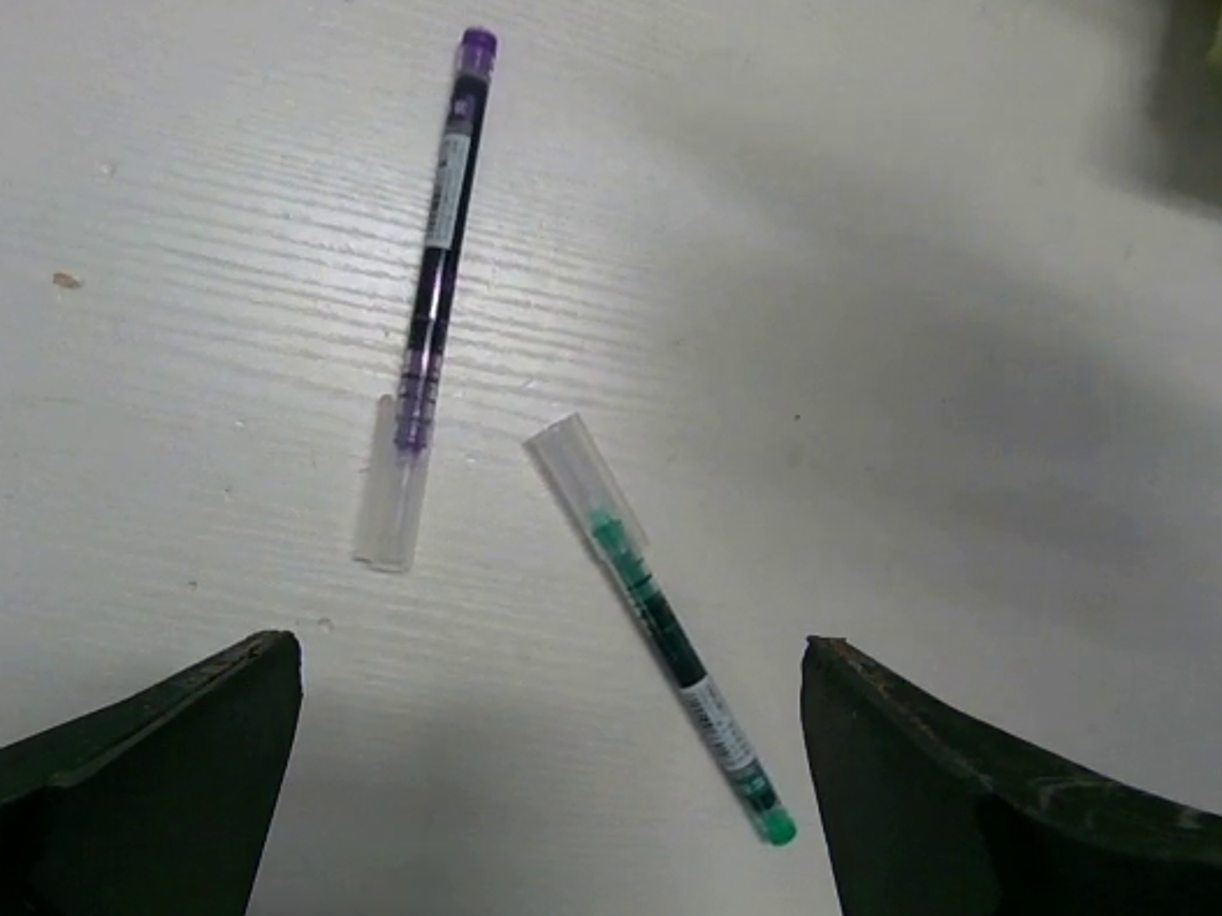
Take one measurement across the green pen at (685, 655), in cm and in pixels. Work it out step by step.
True span ≈ 14.1 cm
Edges: (548, 426), (794, 836)
Span in the image = √((794 - 548)² + (836 - 426)²) = 478 px
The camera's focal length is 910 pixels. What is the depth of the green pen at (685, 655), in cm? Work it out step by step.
Distance from the camera = focal length · true span / span in the image = 910 · 14.1 / 478 = 26.8 cm
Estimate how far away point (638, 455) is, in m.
0.257
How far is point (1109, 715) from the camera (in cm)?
30.5
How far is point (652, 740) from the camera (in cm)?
26.4
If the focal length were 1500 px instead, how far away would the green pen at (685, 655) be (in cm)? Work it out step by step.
Distance from the camera = focal length · true span / span in the image = 1500 · 14.1 / 478 = 44.2 cm
